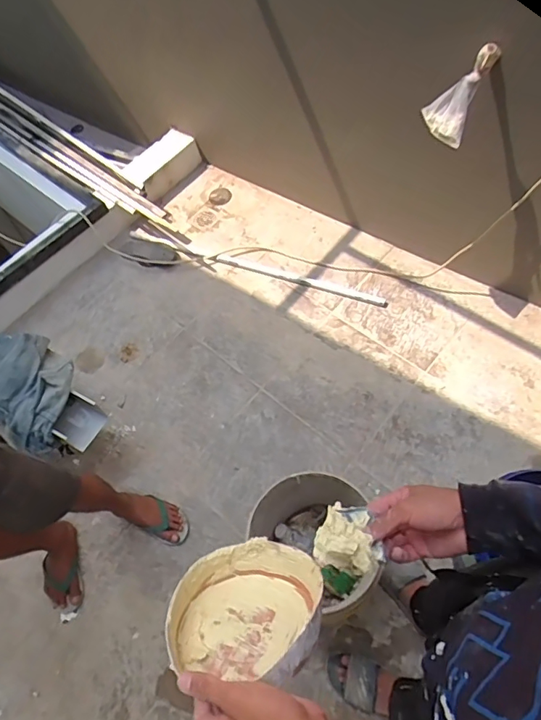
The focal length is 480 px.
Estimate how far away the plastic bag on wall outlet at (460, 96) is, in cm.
122.7
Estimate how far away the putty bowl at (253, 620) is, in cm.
56.1
